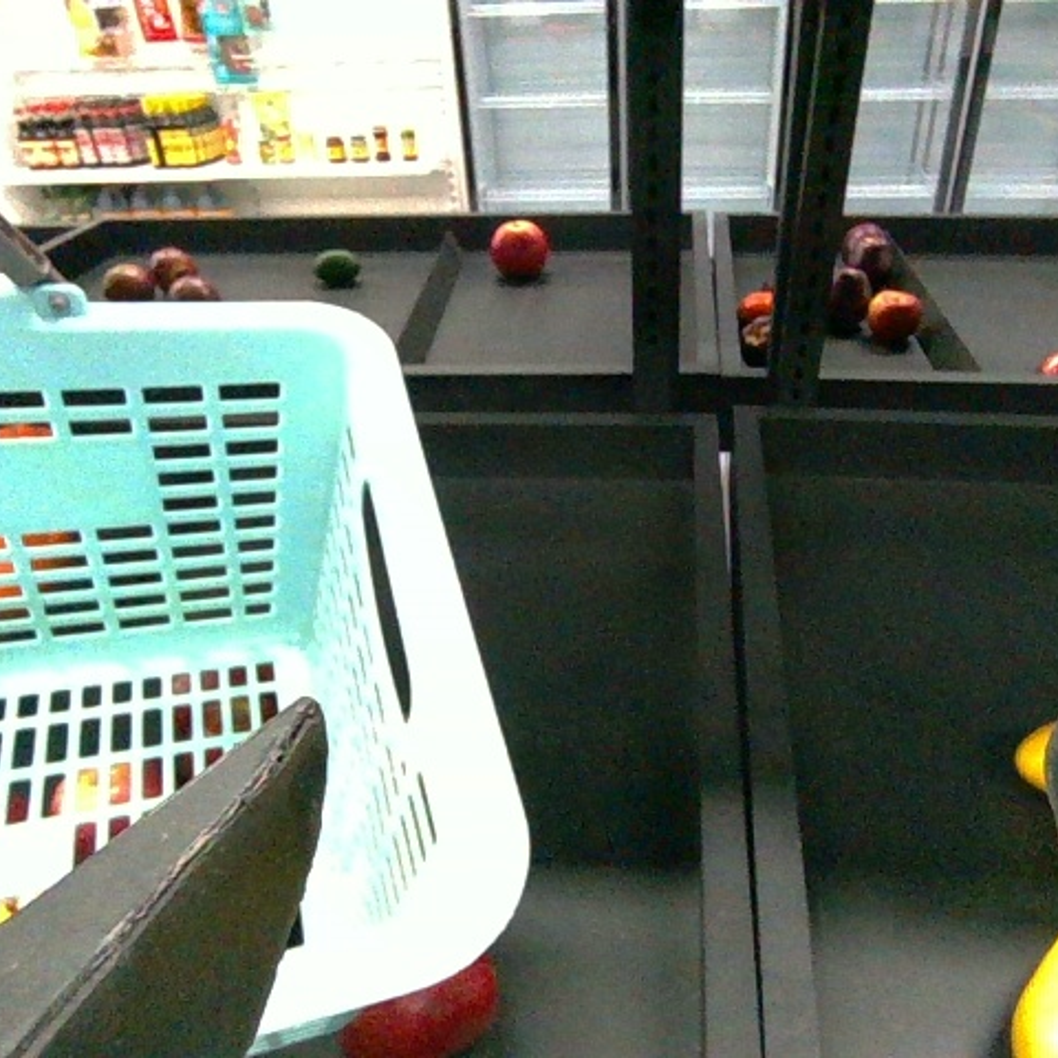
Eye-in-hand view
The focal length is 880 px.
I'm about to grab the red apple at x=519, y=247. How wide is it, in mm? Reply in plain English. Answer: The red apple at x=519, y=247 is roughly 94 millimetres across.
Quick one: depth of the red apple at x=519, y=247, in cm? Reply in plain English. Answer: The z-distance from the camera to the red apple at x=519, y=247 is 137.5 centimetres.
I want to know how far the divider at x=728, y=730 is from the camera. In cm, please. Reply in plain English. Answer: The estimated depth of the divider at x=728, y=730 from the camera is 55.2 centimetres.
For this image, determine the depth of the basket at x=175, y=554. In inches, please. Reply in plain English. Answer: The basket at x=175, y=554 lies at roughly 16.0 inches from the camera.
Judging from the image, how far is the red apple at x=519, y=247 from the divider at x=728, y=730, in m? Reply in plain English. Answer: The divider at x=728, y=730 lies at a distance from the red apple at x=519, y=247 of about 1.030 metres.
